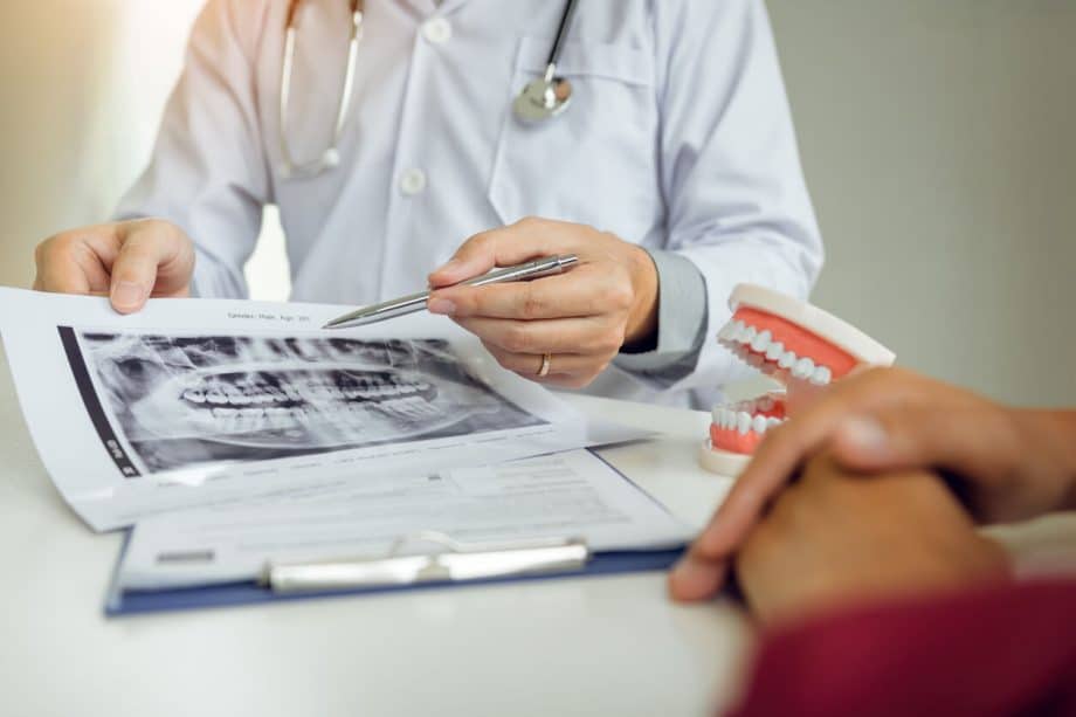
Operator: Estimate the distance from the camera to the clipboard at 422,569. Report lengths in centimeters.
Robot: about 55.1 cm
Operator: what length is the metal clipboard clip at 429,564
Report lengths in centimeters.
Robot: about 12.2 cm
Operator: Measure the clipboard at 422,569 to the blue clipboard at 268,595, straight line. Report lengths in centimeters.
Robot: about 5.6 cm
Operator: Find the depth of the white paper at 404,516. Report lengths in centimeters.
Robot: about 60.6 cm
